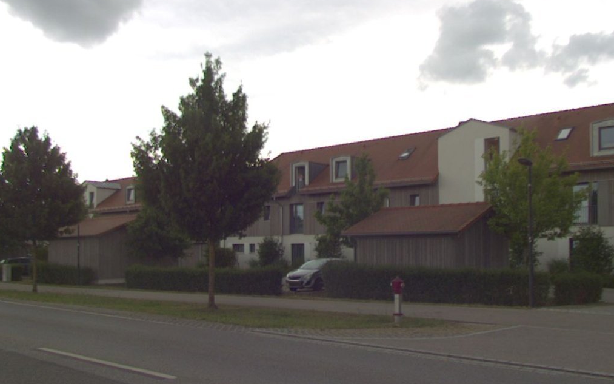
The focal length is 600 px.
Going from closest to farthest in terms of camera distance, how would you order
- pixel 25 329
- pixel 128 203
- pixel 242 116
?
pixel 25 329 < pixel 242 116 < pixel 128 203

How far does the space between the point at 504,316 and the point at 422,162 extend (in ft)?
82.8

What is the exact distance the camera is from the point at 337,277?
22.1 metres

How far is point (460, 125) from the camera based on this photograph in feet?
121

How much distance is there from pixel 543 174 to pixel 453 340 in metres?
12.6

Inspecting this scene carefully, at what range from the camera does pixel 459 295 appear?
19.3 meters

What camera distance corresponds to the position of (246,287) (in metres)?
25.5

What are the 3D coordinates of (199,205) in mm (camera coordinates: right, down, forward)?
(-3092, 368, 17134)

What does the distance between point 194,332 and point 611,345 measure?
24.2 ft

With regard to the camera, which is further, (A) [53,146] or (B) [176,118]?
(A) [53,146]

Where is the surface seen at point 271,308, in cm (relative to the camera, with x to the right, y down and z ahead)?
(-114, 355, 1871)

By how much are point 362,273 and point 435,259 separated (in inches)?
104

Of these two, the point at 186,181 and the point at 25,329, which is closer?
the point at 25,329

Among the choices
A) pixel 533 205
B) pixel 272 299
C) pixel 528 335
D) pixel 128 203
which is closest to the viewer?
pixel 528 335

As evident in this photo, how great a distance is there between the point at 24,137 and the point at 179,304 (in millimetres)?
11224

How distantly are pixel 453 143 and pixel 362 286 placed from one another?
59.9 feet

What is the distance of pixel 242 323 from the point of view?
1414cm

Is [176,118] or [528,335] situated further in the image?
[176,118]

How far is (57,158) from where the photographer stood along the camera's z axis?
2583 cm

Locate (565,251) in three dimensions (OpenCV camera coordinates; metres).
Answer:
(13.68, 3.10, 32.53)

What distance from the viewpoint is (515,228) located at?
2259cm

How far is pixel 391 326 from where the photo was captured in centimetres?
1409

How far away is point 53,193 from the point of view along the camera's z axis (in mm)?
25425
